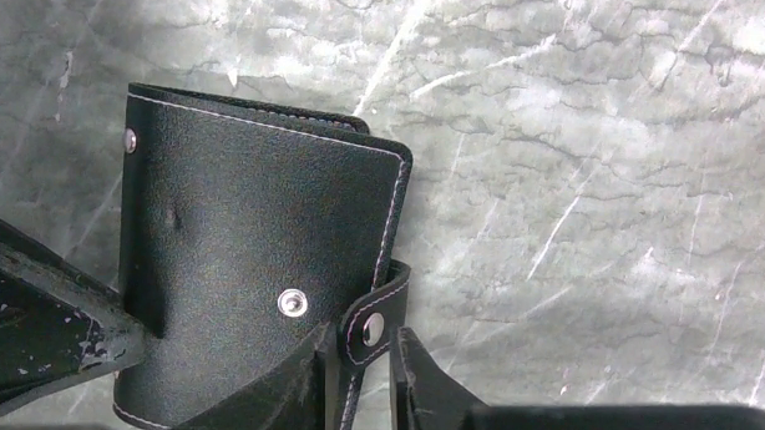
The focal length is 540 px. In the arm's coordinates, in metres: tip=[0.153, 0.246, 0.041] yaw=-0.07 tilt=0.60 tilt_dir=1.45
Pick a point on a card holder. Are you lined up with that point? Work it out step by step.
Card holder: at (246, 263)
Going straight down, the gripper lands at: (364, 336)
Gap right in the image ≈ -0.034 m
Gap up in the image ≈ 0.019 m
Image right, in the arm's axes = (cos(yaw), sin(yaw)) = (cos(-0.07), sin(-0.07)) = (0.998, -0.070)
Image up, in the arm's axes = (-sin(yaw), cos(yaw)) = (0.070, 0.998)
Move = gap right × image right + gap up × image up = -0.034 × (0.998, -0.070) + 0.019 × (0.070, 0.998) = (-0.033, 0.021) m
New position = tip + move = (0.153, 0.246) + (-0.033, 0.021) = (0.120, 0.267) m
Distance to move = √((-0.033)² + 0.021²) = 0.039 m
Lined up (within 0.02 m)? 0.039 ≥ 0.02, so no
